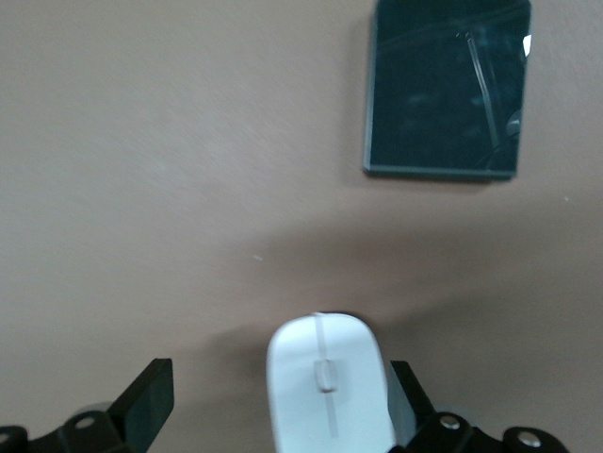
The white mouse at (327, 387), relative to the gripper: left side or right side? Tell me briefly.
Confirmed: right.

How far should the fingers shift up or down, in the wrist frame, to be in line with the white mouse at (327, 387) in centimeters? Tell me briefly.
1.8 centimetres down.

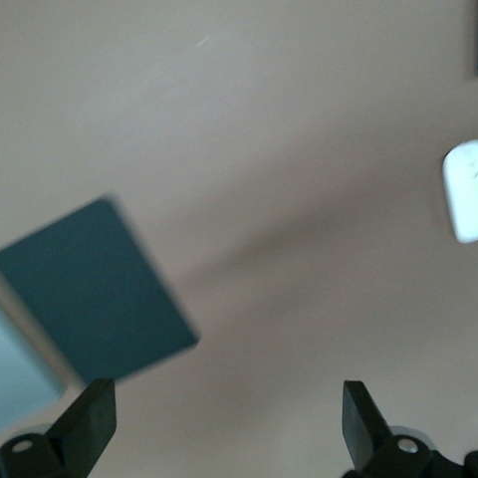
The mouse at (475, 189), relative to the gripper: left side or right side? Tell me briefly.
Confirmed: right.

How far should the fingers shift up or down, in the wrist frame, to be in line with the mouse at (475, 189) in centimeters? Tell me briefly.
9.9 centimetres up.

